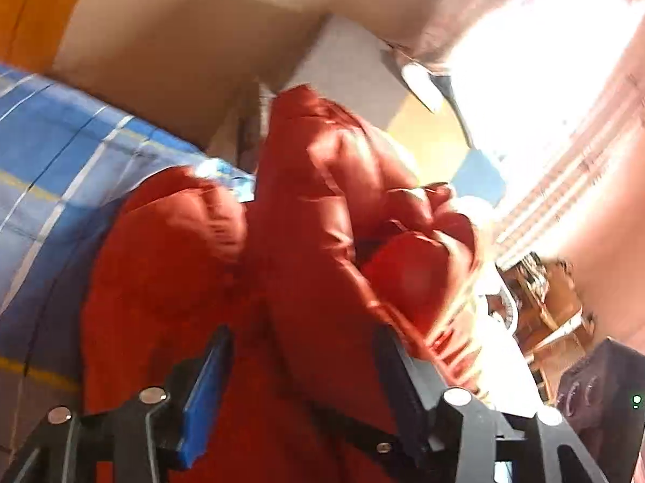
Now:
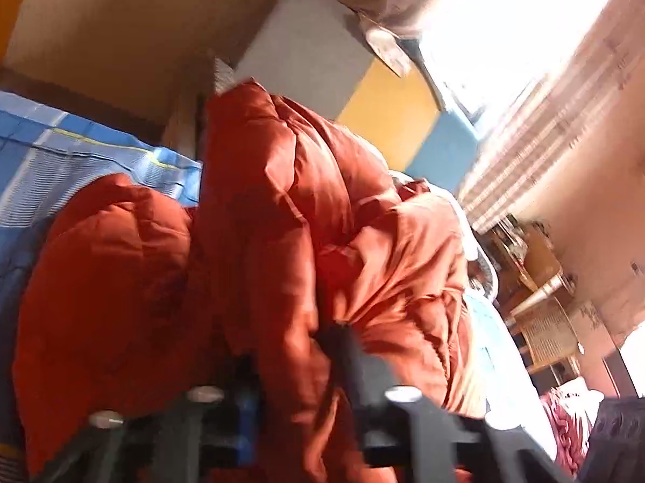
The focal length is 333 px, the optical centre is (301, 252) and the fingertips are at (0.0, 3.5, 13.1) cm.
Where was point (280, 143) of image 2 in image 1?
[326, 136]
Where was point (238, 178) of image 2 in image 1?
[288, 161]
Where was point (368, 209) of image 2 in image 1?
[401, 195]
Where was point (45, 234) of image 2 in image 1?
[117, 211]
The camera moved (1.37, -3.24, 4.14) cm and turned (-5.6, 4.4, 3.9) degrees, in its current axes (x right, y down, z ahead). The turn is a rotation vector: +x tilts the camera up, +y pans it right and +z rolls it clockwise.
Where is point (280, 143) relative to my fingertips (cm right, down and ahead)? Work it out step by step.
Same point in image 1: (326, 136)
Lens distortion: too large to triangulate
Estimated depth ≈ 12.2 cm
Right of the camera = (x − centre x) × depth ÷ focal length = (280 − 301) × 12.2 ÷ 333 = -0.8 cm
Down from the camera = (y − centre y) × depth ÷ focal length = (143 − 252) × 12.2 ÷ 333 = -4.0 cm
Offset = (right, down, depth) − fingertips = (-0.8, -4.0, 12.2) − (0.0, 3.5, 13.1) = (-0.8, -7.5, -0.9) cm
Is that point where the fingertips would close? no
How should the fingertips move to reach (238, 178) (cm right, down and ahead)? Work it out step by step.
Same point in image 1: (288, 161)
Lens distortion: small
Without the rotation = (288, 161) rotated by (5.6, -4.4, -3.9) degrees = (254, 126)
Parallax in y = 126 − 178 = -52 px
Pixels from centre = 126 − 252 = -126 px
Depth = (focal length × move down − pixels from centre × move ahead) ÷ parallax = (333 × (-3.24) − (-126) × 4.14) ÷ (-52) = (-1078.92 − (-521.64)) ÷ (-52) = -557.28 ÷ (-52) = 10.7 cm
Right of the camera = (x − centre x) × depth ÷ focal length = (238 − 301) × 10.7 ÷ 333 = -2.0 cm
Down from the camera = (y − centre y) × depth ÷ focal length = (178 − 252) × 10.7 ÷ 333 = -2.4 cm
Offset = (right, down, depth) − fingertips = (-2.0, -2.4, 10.7) − (0.0, 3.5, 13.1) = (-2.0, -5.9, -2.4) cm
Is that point where the fingertips would close? no
